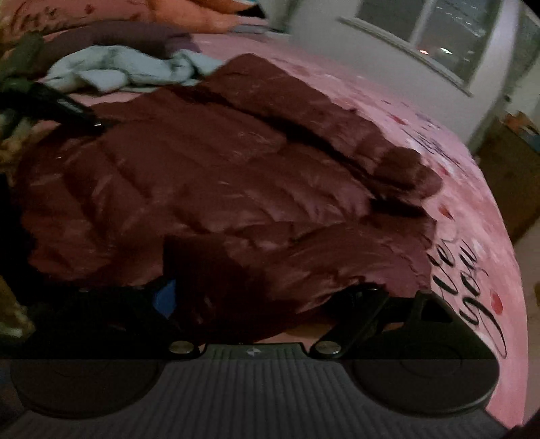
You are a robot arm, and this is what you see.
camera range to the point at 275,23 ... 7 feet
farther from lens, the point at 453,76 or the point at 477,176 ... the point at 453,76
more distant of the point at 460,249 / the point at 413,130 ... the point at 413,130
less depth (the point at 375,70 vs the point at 257,28) ... the point at 257,28
direct distance the point at 375,70–the point at 413,130 ... 6 feet
